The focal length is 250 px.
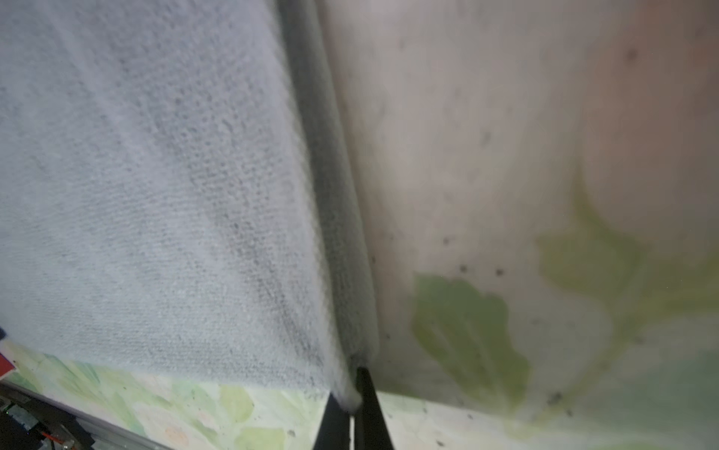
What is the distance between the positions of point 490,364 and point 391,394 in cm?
3.9

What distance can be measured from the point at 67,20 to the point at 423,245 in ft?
0.341

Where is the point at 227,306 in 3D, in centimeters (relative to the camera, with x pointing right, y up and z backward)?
(-4.5, -2.3, -9.1)

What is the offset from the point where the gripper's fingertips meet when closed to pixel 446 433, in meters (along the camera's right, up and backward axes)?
(0.036, -0.018, 0.000)

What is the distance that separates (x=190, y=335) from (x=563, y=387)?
139 millimetres

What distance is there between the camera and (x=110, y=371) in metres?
0.180

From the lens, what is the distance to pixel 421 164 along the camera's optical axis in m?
0.058

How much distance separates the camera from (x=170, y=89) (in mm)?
62

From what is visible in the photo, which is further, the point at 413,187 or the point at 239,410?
the point at 239,410

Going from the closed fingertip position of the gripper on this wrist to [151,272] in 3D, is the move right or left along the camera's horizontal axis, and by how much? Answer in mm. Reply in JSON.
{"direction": "left", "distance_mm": 73}

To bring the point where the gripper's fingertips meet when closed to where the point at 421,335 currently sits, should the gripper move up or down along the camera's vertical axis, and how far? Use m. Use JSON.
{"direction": "up", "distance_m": 0.022}

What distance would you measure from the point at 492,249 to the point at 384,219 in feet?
0.089

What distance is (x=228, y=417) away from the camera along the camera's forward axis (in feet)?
0.496

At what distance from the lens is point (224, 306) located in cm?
9.2

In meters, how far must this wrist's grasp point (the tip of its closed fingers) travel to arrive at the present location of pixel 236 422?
0.103

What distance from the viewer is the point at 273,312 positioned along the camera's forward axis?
88 mm

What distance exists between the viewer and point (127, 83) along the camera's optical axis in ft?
0.212

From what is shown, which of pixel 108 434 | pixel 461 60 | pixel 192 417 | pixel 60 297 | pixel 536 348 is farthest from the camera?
pixel 108 434

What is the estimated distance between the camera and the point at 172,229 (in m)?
0.080

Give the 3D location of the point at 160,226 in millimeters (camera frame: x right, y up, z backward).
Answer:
(-61, 4, -81)

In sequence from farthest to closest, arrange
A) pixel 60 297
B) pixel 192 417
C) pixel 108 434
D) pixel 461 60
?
pixel 108 434 → pixel 192 417 → pixel 60 297 → pixel 461 60

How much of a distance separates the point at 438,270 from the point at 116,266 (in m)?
0.120

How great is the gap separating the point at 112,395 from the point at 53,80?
0.780 ft

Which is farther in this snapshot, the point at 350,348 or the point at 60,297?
the point at 60,297

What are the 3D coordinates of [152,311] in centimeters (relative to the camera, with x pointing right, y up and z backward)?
(-8.6, -3.0, -10.9)

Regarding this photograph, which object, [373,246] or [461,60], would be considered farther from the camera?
[373,246]

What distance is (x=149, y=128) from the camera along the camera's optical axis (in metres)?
0.067
